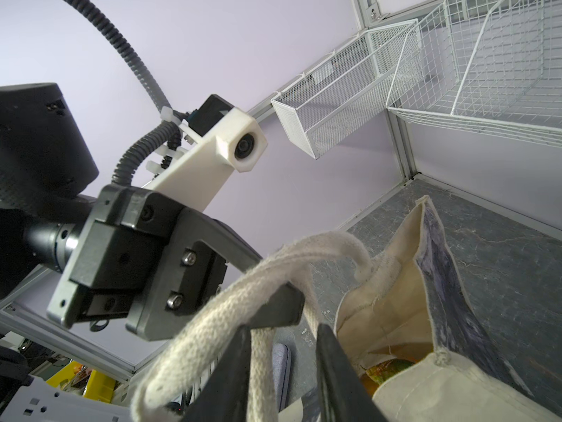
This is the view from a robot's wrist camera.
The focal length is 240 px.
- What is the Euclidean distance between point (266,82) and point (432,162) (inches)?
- Straight line: 19 in.
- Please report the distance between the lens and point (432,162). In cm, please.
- The depth is 63 cm.
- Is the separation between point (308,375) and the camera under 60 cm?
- Yep
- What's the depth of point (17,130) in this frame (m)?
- It's roughly 0.13 m from the lens.
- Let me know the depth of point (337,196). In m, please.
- Roughly 0.71 m from the viewpoint.
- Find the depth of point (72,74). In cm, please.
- 42 cm.
